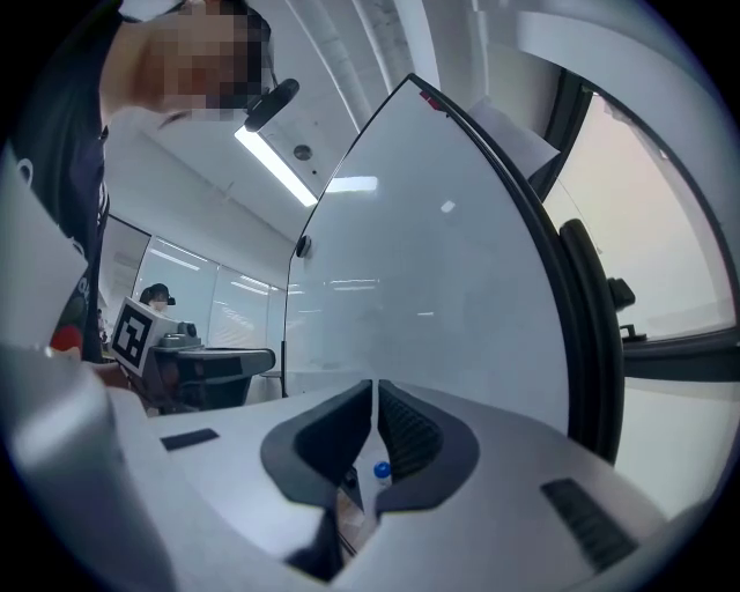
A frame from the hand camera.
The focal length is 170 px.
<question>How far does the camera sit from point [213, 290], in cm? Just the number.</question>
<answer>212</answer>
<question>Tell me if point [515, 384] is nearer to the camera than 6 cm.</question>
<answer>No.</answer>
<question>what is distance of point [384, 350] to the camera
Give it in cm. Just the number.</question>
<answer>26</answer>
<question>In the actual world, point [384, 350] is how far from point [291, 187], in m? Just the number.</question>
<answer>2.24</answer>
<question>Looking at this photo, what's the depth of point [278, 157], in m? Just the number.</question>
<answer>1.36</answer>
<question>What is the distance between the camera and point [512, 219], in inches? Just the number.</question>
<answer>5</answer>
